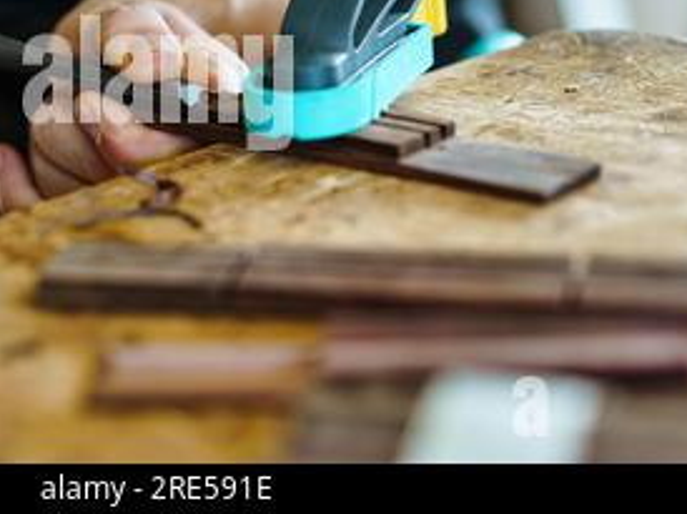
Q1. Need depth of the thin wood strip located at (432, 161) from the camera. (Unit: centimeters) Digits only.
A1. 99.5

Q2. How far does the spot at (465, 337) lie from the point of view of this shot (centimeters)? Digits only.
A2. 84.8

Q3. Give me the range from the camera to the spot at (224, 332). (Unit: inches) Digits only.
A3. 34.3

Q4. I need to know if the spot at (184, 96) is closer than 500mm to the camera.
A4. no

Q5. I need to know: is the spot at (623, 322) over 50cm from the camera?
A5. yes

